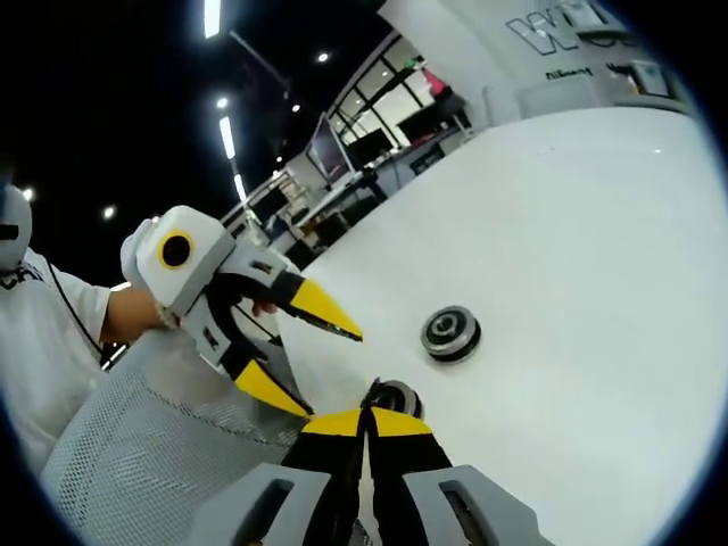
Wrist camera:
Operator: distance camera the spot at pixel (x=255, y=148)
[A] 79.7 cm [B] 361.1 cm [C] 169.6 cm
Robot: [B]
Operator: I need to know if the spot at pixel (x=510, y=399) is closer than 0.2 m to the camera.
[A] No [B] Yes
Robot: [B]
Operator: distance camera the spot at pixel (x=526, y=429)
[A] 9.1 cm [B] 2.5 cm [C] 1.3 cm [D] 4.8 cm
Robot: [A]
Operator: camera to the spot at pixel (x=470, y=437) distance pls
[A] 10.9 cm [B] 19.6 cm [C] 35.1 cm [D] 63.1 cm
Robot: [A]
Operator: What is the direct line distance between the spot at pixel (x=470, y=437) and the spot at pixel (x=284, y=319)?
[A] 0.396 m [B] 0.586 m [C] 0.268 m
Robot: [A]
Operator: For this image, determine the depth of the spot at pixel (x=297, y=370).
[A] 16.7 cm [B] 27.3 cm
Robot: [B]
